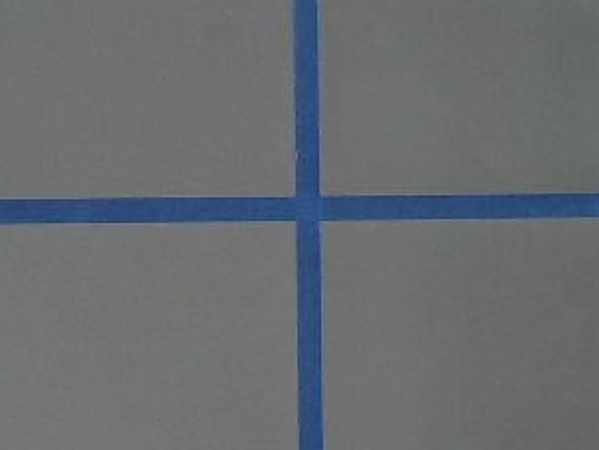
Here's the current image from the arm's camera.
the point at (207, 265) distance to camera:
37 cm
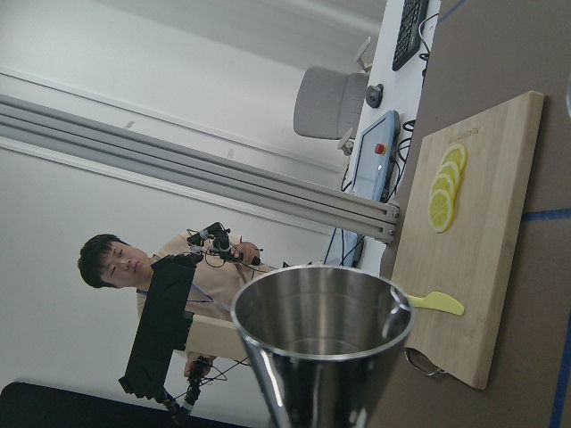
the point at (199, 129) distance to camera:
264 cm
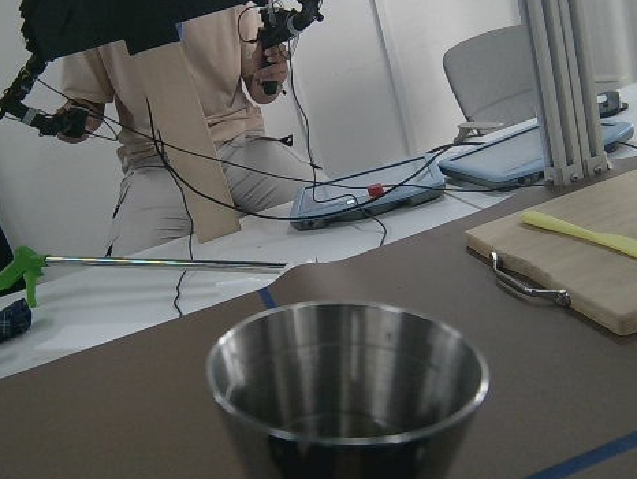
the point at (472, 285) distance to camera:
59 cm
